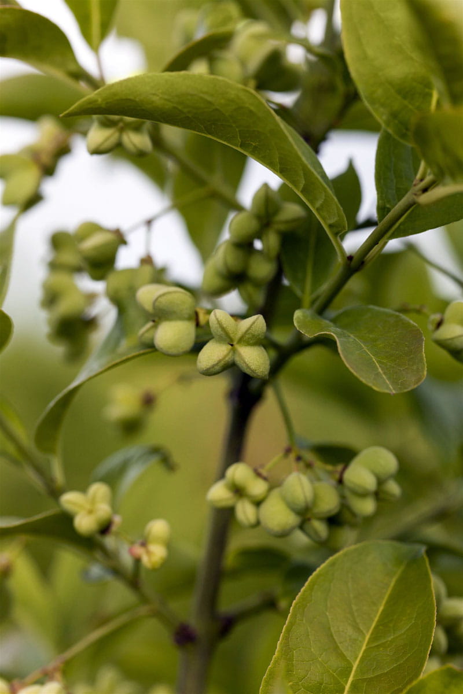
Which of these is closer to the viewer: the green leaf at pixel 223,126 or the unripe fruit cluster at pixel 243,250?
I'd say the green leaf.

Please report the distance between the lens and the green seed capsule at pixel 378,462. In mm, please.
The green seed capsule at pixel 378,462 sits about 235 mm away.

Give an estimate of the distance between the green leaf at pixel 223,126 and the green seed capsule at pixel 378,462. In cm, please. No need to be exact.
Looks like 8 cm.

